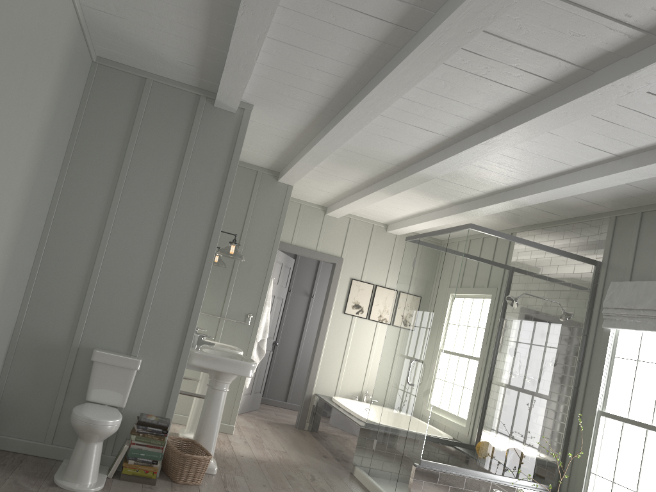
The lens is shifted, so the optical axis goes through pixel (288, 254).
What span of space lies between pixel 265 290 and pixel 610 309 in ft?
10.4

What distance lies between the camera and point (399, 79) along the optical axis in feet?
10.0

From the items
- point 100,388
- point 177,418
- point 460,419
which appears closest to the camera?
point 100,388

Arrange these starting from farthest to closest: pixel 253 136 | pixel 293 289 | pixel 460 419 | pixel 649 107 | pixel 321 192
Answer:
pixel 293 289
pixel 321 192
pixel 253 136
pixel 460 419
pixel 649 107

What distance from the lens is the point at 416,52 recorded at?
2742 millimetres

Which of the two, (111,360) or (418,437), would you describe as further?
(418,437)

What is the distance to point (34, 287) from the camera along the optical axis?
3.87 meters

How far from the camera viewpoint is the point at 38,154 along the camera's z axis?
3316 mm

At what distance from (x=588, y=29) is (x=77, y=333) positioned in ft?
11.3

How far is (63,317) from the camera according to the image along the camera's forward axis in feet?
12.8

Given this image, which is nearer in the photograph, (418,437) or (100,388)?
(100,388)

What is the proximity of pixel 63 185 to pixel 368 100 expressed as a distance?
7.10ft

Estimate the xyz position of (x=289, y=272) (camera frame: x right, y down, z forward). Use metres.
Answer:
(0.01, 0.24, 7.79)

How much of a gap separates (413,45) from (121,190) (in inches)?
89.3

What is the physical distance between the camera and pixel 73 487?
133 inches

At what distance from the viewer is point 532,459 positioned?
4483mm

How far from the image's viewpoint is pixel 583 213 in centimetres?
494

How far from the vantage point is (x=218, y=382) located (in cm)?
443

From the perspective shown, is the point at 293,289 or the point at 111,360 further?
the point at 293,289

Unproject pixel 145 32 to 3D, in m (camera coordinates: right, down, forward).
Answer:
(-0.87, -1.36, 3.46)

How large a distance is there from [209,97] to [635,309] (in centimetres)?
350

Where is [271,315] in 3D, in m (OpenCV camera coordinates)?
(-0.22, 0.79, 7.41)

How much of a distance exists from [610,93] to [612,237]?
2321mm
